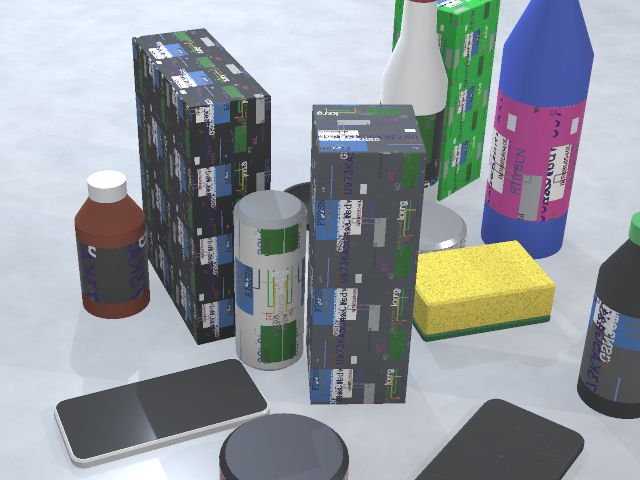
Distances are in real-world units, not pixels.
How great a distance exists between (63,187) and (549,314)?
19.35 inches

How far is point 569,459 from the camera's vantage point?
754 millimetres

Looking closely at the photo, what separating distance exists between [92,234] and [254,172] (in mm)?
145

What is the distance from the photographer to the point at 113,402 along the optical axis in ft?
2.60

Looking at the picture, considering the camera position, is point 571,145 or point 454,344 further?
point 571,145

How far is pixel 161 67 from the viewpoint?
0.82 metres

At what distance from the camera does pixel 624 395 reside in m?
0.79

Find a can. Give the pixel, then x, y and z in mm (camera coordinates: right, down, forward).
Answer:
(269, 279), at (-37, 29, 792)

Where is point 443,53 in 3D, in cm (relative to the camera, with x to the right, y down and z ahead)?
(11.4, -17.2, 100.6)

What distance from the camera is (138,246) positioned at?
873mm

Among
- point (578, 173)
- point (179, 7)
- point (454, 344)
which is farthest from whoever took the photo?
point (179, 7)

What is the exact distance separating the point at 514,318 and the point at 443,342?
0.06 metres

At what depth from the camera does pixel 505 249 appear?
0.93m

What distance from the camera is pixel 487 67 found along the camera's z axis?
105.3 cm

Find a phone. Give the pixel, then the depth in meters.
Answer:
(158, 412), 0.783 meters

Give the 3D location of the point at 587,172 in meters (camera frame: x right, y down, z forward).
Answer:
(0.279, -0.070, 1.141)

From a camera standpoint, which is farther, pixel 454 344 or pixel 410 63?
pixel 410 63

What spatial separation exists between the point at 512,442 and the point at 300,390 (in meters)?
0.16

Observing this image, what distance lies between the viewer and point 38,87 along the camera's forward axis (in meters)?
1.29
